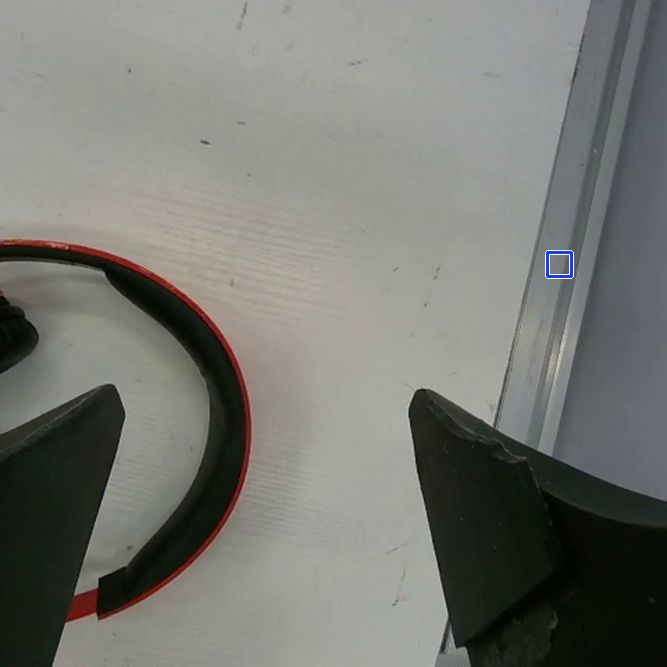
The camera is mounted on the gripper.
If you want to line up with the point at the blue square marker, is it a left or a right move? right
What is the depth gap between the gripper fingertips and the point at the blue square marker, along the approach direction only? 15.6 centimeters
